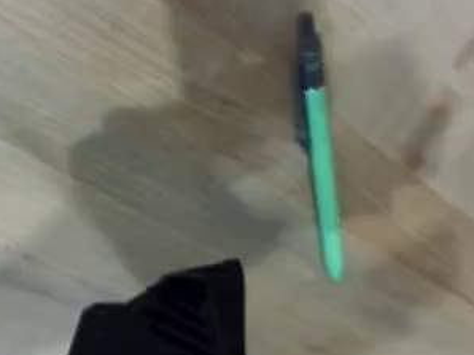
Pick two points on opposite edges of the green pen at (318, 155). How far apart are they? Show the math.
Real size ≈ 14.1 cm
Endpoints: (302, 13), (332, 277)
Size in the image = √((332 − 302)² + (277 − 13)²) = 266 px
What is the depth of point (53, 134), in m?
0.254
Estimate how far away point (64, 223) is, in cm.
27.6
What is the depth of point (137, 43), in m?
0.246
